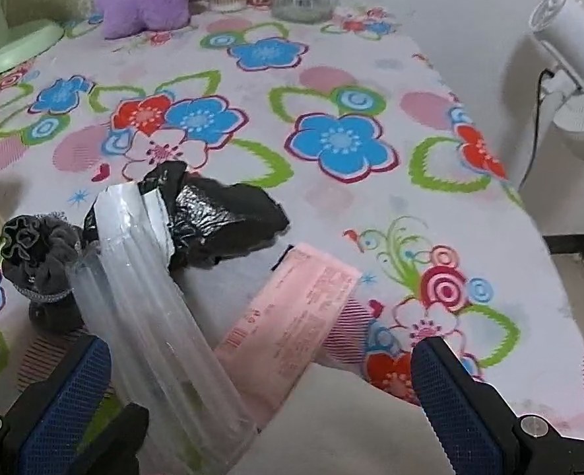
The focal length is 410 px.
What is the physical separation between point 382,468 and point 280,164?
20.1 centimetres

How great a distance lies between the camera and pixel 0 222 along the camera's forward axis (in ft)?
0.726

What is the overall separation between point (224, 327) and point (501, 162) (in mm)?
852

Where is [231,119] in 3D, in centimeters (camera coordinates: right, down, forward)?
(-4.7, -9.3, 30.9)

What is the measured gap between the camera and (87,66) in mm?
394

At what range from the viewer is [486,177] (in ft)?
0.891

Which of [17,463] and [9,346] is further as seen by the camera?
[9,346]

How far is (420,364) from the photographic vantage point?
0.109 m

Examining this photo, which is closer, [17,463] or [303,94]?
[17,463]

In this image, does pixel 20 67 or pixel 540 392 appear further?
pixel 20 67

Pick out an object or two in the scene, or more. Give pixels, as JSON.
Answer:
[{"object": "clear plastic sleeve", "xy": [158, 339]}]

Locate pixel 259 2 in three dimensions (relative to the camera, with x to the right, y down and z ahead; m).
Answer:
(-0.043, -0.346, 0.528)

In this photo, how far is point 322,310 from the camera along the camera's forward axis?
7.43 inches

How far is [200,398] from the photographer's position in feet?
0.461

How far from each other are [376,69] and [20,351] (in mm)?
380

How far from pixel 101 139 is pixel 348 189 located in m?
0.198

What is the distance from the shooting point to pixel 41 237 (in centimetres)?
15.6

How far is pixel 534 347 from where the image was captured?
183 mm
